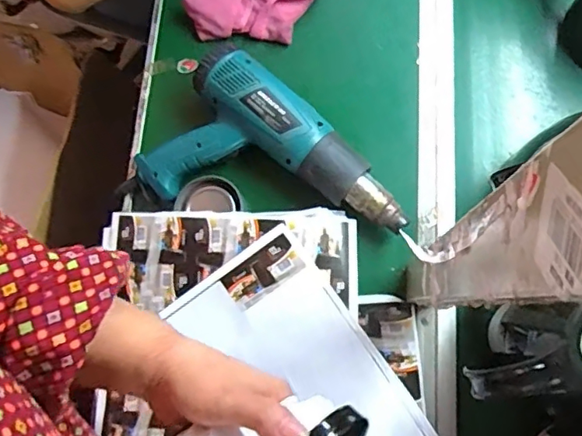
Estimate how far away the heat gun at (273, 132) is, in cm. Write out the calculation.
Edge pixels: (135, 175), (400, 208)
Actual size ~ 28.6 cm
Apparent size = sqrt((400 - 135)**2 + (208 - 175)**2) = 267 px
Focal length ~ 530 px
Distance from the camera = focal length * actual size / apparent size = 530 * 28.6 / 267 = 56.8 cm
